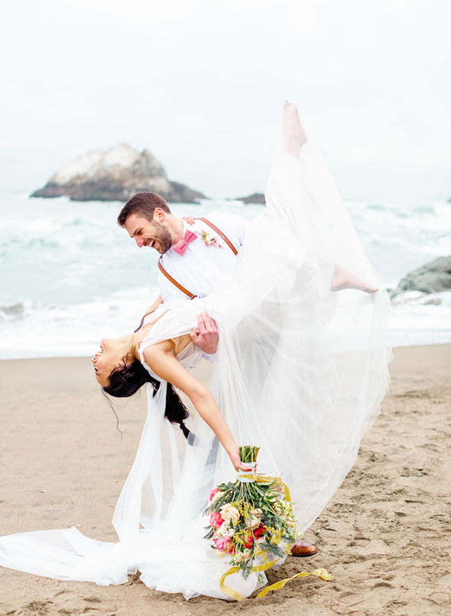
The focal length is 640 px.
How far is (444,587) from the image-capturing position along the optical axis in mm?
2973

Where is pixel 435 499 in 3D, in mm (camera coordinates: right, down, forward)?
(1372, 1254, 4195)

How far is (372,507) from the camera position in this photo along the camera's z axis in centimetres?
418

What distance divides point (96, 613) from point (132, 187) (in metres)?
34.9

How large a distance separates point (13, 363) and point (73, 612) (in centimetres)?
609

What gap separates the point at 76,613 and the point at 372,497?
2.18m

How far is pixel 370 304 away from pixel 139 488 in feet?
5.35

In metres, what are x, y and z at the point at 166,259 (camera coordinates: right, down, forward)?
(-0.33, -0.27, 3.59)

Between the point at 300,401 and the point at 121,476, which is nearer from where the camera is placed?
the point at 300,401

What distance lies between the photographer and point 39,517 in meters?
4.07

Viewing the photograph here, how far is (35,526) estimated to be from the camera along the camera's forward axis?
3.95 metres

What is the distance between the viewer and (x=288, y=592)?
10.1 ft

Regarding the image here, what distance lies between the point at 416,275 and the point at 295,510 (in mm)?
14674

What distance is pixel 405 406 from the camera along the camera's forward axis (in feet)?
21.4

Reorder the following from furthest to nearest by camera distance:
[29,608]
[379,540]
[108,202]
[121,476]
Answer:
[108,202], [121,476], [379,540], [29,608]

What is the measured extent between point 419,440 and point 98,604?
3.26 metres

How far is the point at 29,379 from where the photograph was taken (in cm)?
767

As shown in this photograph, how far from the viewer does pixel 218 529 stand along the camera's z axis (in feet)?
9.52

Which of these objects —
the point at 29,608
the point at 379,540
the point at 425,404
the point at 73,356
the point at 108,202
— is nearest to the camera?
the point at 29,608

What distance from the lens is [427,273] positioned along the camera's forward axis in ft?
55.9

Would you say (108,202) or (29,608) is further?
(108,202)

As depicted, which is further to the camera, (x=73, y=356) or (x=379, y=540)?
(x=73, y=356)

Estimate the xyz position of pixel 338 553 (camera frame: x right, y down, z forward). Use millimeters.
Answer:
(623, 1347, 3525)
